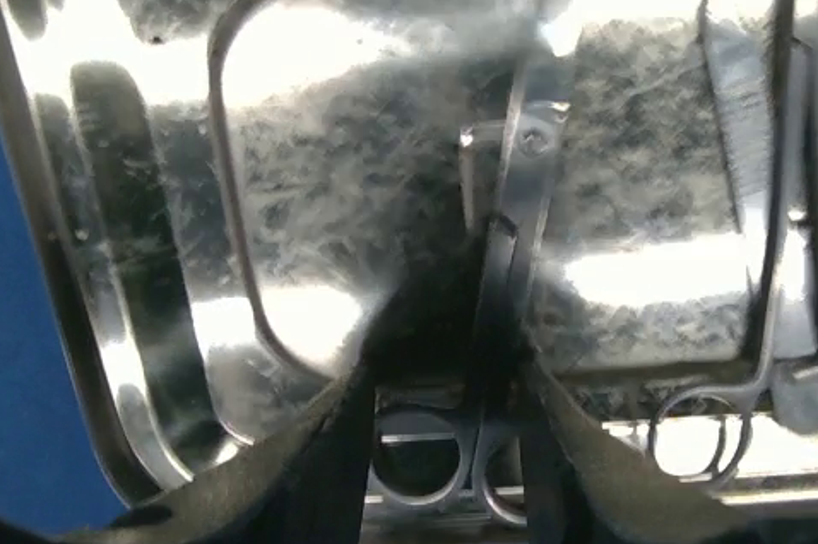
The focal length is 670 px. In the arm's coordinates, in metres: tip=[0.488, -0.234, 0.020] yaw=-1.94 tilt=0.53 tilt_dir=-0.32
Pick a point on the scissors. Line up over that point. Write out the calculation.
Scissors: pixel (481, 423)
Spot straight below the gripper: (446, 372)
Gap right in the image ≈ 0.008 m
Gap up in the image ≈ -0.011 m
Image right, in the arm's axes = (cos(yaw), sin(yaw)) = (cos(-1.94), sin(-1.94)) = (-0.361, -0.933)
Image up, in the arm's axes = (-sin(yaw), cos(yaw)) = (0.933, -0.361)
Move = gap right × image right + gap up × image up = 0.008 × (-0.361, -0.933) + (-0.011) × (0.933, -0.361) = (-0.013, -0.003) m
Target = tip + move = (0.488, -0.234) + (-0.013, -0.003) = (0.475, -0.237) m
Distance to move = √((-0.013)² + (-0.003)²) = 0.013 m
Lined up before moving (within 0.02 m)? 0.013 < 0.02, so yes
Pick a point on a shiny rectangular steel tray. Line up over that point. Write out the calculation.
Shiny rectangular steel tray: pixel (250, 50)
Spot straight below the gripper: (446, 372)
Gap right in the image ≈ -0.037 m
Gap up in the image ≈ 0.068 m
Image right, in the arm's axes = (cos(yaw), sin(yaw)) = (cos(-1.94), sin(-1.94)) = (-0.361, -0.933)
Image up, in the arm's axes = (-sin(yaw), cos(yaw)) = (0.933, -0.361)
Move = gap right × image right + gap up × image up = -0.037 × (-0.361, -0.933) + 0.068 × (0.933, -0.361) = (0.077, 0.010) m
Target = tip + move = (0.488, -0.234) + (0.077, 0.010) = (0.565, -0.224) m
Distance to move = √(0.077² + 0.010²) = 0.078 m
Lined up before moving (within 0.02 m)? 0.078 ≥ 0.02, so no
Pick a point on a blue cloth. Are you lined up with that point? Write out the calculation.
Blue cloth: pixel (5, 440)
Spot straight below the gripper: (446, 372)
Gap right in the image ≈ -0.104 m
Gap up in the image ≈ -0.019 m
Image right, in the arm's axes = (cos(yaw), sin(yaw)) = (cos(-1.94), sin(-1.94)) = (-0.361, -0.933)
Image up, in the arm's axes = (-sin(yaw), cos(yaw)) = (0.933, -0.361)
Move = gap right × image right + gap up × image up = -0.104 × (-0.361, -0.933) + (-0.019) × (0.933, -0.361) = (0.020, 0.104) m
Target = tip + move = (0.488, -0.234) + (0.020, 0.104) = (0.508, -0.130) m
Distance to move = √(0.020² + 0.104²) = 0.106 m
Lined up (within 0.02 m)? 0.106 ≥ 0.02, so no
